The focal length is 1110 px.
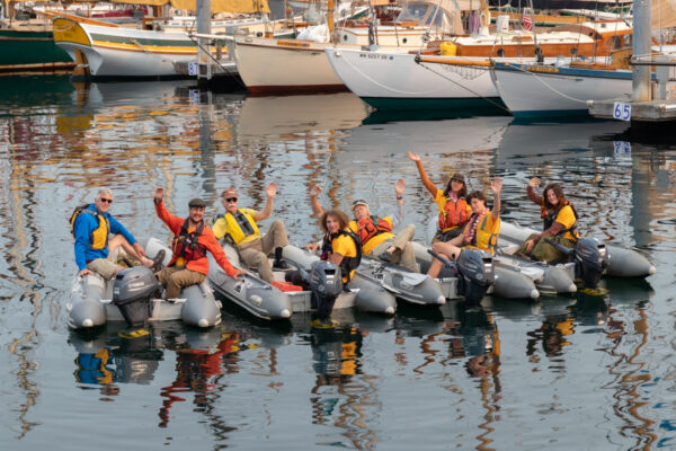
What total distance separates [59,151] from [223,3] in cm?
2639

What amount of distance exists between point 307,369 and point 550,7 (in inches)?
2262

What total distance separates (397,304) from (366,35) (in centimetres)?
3263

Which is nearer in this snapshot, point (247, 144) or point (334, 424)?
point (334, 424)

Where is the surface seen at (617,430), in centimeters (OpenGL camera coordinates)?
(281, -205, -1112)

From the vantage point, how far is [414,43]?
46469 millimetres

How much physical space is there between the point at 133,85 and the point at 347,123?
2026 cm

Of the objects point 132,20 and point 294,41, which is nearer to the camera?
point 294,41

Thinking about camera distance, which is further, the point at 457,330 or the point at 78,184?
the point at 78,184

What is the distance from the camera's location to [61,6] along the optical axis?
70.7 m

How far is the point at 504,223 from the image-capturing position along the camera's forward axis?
60.4 feet

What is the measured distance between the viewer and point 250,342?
560 inches

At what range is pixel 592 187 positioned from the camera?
2462 centimetres

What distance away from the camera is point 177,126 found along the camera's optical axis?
121ft

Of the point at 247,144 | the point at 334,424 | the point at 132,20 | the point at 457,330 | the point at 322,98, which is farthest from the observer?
the point at 132,20

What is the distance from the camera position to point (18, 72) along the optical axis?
2445 inches

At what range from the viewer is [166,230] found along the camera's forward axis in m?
20.3

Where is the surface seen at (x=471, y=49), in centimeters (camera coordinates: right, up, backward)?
(500, 661, -4150)

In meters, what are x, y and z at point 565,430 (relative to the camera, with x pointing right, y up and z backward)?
(2.29, -2.06, -11.17)

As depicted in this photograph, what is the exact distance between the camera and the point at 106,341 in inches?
559

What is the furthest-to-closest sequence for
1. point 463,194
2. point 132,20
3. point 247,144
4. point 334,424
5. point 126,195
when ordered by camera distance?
point 132,20 → point 247,144 → point 126,195 → point 463,194 → point 334,424

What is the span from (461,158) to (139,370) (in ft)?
58.4

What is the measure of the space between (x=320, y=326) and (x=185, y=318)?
179 cm
